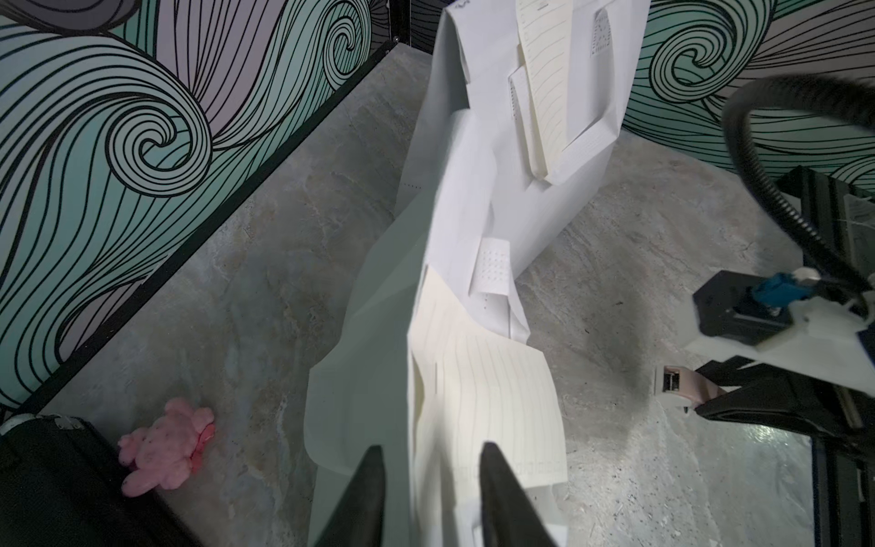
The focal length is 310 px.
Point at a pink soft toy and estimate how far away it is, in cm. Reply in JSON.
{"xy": [162, 451], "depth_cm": 25.9}
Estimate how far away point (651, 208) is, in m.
0.438
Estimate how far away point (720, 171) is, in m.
0.476
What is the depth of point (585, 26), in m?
0.219
